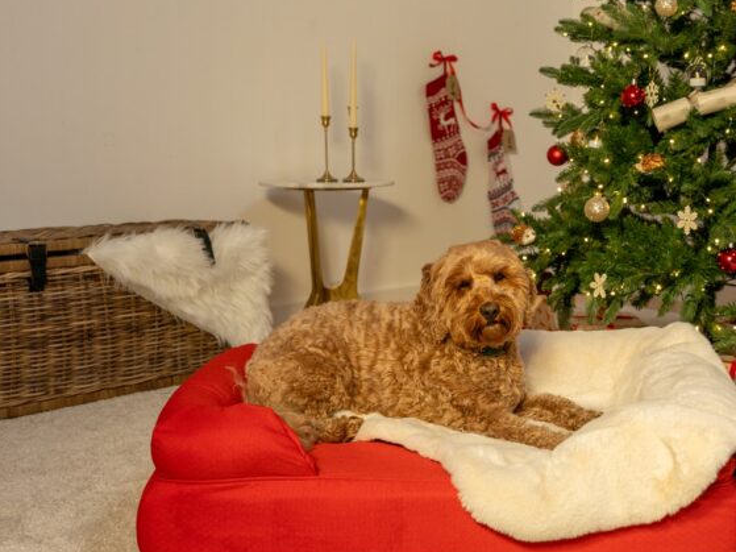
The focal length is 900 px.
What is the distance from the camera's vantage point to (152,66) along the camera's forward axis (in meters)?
3.96

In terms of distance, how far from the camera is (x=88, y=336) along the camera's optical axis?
3.36 metres

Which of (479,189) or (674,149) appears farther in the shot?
(479,189)

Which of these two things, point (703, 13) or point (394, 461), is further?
point (703, 13)

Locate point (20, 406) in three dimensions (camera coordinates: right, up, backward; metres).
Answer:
(-1.19, -0.45, -3.25)

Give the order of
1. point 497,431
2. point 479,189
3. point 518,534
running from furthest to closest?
point 479,189 → point 497,431 → point 518,534

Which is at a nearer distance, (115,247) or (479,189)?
(115,247)

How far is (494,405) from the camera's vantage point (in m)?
2.35

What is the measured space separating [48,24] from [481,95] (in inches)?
95.5

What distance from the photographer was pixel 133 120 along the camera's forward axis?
12.9ft

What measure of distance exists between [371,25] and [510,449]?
10.2 ft

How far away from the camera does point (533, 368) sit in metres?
2.82

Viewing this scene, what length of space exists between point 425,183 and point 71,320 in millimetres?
2284

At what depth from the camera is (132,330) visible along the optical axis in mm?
3460

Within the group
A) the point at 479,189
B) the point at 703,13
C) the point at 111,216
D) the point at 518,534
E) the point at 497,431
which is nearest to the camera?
the point at 518,534

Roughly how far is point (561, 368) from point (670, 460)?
1.00 metres

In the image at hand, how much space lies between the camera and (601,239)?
3.36m

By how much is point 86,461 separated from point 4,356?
63 centimetres

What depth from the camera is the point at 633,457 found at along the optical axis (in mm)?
1821

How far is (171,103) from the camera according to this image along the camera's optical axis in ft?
13.2

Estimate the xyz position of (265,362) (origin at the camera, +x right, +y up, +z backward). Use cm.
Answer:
(-26, -22, -236)

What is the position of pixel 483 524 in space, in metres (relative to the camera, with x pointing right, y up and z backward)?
(0.24, -0.52, -1.88)

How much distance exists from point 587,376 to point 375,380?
751 millimetres
